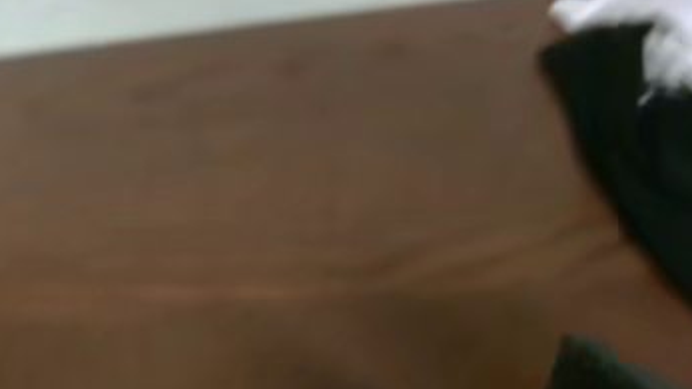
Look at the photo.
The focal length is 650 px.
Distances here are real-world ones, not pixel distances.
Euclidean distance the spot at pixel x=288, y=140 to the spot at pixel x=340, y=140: 0.04 m
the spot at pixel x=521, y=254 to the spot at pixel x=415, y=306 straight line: 0.07 m
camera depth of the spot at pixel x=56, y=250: 0.42 m
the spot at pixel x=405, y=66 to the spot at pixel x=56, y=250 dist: 0.32 m
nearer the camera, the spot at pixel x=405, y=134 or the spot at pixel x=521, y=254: the spot at pixel x=521, y=254
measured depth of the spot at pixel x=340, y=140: 0.49 m
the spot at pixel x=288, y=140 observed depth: 0.49 m
